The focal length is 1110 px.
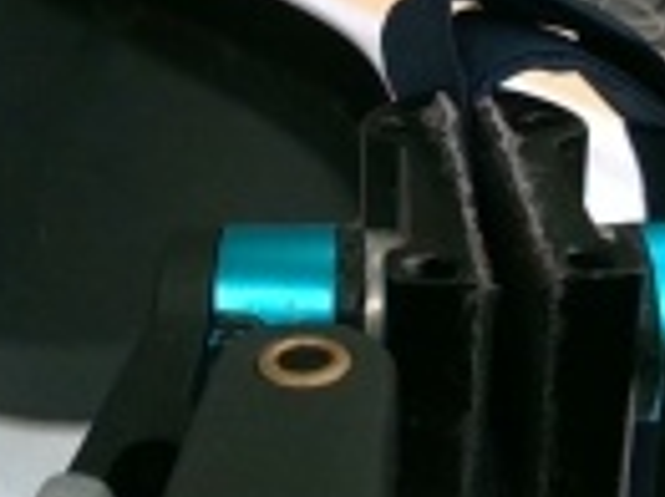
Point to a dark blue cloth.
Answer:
(596,78)

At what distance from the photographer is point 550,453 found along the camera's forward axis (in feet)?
0.27

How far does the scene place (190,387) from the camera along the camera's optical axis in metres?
0.08

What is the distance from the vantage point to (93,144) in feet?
1.08

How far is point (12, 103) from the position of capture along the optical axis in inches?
13.48

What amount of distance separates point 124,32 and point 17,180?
7.7 centimetres

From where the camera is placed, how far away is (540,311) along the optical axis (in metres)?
0.08

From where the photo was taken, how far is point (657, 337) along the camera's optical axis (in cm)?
8.0

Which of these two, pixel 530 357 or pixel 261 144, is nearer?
pixel 530 357

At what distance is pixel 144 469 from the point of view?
0.241 feet

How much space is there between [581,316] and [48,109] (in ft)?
0.95

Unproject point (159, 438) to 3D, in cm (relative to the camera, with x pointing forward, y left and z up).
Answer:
(7.3, 1.1, -1.2)

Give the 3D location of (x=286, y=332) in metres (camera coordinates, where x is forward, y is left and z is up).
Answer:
(0.072, 0.003, -0.005)

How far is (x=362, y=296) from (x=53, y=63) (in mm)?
297

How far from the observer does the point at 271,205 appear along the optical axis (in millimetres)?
308
